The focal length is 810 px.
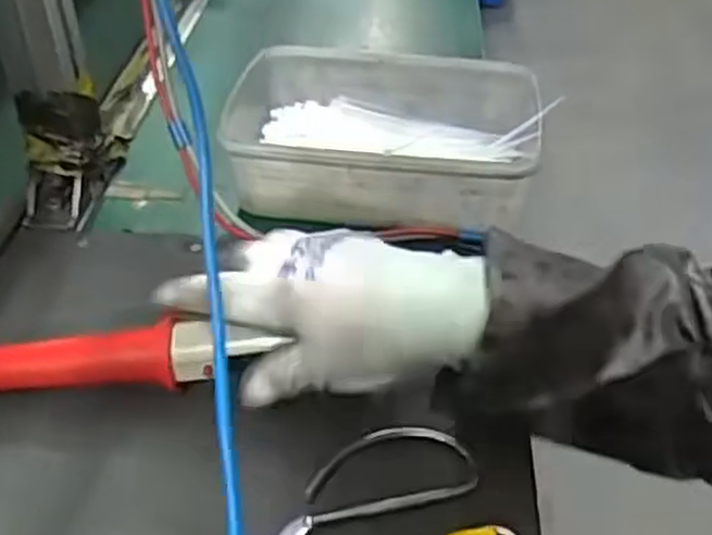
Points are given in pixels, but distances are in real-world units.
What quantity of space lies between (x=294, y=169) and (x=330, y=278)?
19.0 centimetres

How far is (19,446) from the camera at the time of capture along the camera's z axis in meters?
0.435

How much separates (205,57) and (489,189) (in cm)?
41.8

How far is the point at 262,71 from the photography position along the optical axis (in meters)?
0.656

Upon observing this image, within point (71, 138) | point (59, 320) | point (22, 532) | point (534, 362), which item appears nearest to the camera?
point (534, 362)

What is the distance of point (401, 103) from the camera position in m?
0.663

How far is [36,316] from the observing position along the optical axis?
0.519 metres

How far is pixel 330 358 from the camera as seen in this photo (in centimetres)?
37.6

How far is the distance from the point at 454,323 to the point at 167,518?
16.8 centimetres

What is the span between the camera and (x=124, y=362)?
45.6 centimetres

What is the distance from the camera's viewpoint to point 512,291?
1.134 feet

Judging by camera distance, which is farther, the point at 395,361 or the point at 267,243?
the point at 267,243

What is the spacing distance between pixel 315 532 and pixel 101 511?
4.09 inches

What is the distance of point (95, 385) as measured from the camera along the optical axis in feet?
1.503

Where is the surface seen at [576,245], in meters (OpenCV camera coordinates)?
(0.640, -0.065, 2.314)

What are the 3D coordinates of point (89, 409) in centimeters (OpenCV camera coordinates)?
(-14.2, 7.6, 44.9)

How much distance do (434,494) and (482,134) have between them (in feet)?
1.135

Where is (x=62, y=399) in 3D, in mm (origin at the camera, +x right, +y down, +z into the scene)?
(-158, 71, 454)

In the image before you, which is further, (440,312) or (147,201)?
(147,201)

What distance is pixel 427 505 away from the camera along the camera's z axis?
0.405 m

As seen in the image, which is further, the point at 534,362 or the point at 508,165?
the point at 508,165

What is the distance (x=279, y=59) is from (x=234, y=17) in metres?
0.267

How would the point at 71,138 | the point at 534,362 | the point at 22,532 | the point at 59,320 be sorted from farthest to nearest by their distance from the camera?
the point at 71,138 → the point at 59,320 → the point at 22,532 → the point at 534,362
